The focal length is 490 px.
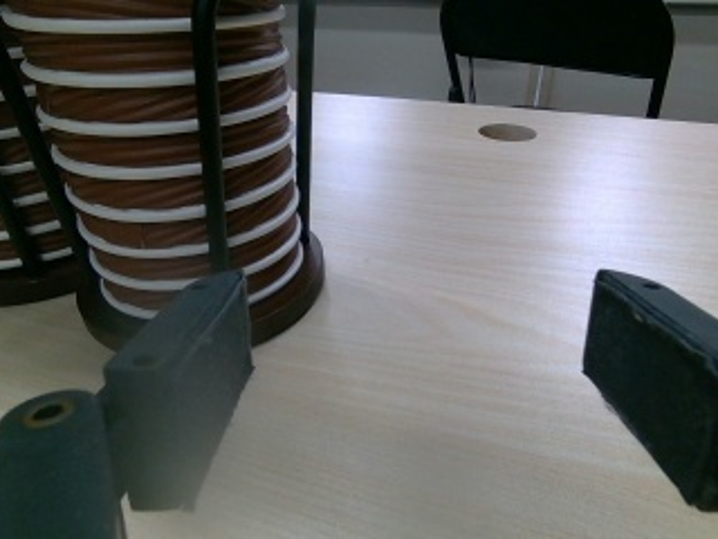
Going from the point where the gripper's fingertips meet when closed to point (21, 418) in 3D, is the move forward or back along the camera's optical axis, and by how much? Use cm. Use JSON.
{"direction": "back", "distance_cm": 4.9}

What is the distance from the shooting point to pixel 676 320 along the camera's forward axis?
0.076 meters

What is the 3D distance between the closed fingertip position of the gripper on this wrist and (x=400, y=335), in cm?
9.0

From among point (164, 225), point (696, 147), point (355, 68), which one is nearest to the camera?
point (164, 225)

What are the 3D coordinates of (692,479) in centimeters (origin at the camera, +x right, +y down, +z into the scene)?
(5.0, 3.2, 7.1)

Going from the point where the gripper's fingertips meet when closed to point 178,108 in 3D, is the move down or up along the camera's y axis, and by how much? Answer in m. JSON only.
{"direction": "up", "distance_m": 0.055}

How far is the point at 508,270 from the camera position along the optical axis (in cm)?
23.7

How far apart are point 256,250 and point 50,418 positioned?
0.128 metres

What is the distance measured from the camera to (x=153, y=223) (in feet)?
0.554

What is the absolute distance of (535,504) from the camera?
13.7 cm

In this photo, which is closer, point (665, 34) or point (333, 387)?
point (333, 387)

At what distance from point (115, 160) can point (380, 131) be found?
29.8cm

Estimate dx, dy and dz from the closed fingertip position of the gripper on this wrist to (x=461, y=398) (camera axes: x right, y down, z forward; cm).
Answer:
(2.3, 3.9, 5.9)

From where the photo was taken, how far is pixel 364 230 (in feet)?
0.905

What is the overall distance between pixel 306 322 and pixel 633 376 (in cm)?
14.4

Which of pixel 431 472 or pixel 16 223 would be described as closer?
pixel 431 472

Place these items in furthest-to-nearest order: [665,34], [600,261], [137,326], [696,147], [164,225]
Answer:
[665,34], [696,147], [600,261], [137,326], [164,225]

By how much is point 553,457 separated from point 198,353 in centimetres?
12.1

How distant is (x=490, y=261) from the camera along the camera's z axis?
24.6cm

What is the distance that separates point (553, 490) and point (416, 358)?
0.067 metres

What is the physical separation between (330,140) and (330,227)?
0.156 metres

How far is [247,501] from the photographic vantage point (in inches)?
5.57

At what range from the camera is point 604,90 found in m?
1.376

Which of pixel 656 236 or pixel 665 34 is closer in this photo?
pixel 656 236

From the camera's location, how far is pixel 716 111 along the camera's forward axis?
1.296m

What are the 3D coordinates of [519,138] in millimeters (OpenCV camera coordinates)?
(134, -110, 403)

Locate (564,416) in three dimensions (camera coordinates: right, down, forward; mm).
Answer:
(70, 50, 163)
